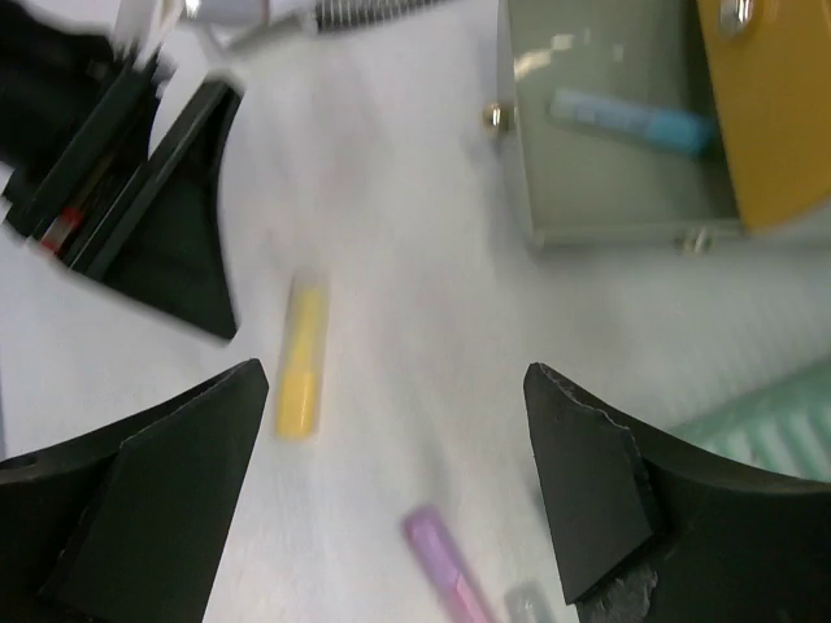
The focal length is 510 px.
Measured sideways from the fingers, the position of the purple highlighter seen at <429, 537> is 0.015 metres to the right.
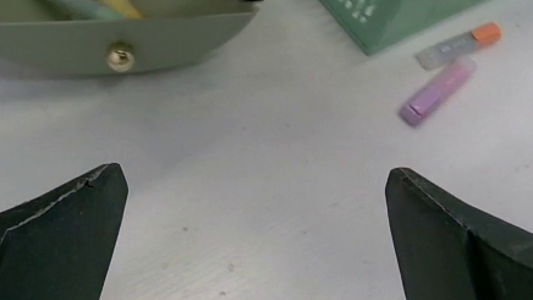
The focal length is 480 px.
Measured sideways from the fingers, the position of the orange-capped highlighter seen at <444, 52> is 0.194 metres to the right.
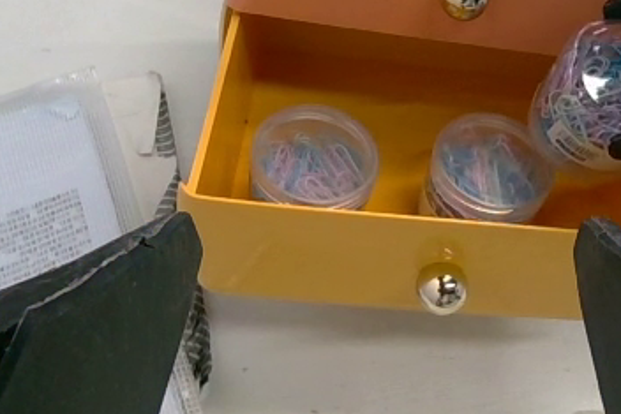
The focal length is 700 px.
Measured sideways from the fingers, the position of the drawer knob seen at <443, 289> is 0.020 metres to the right.
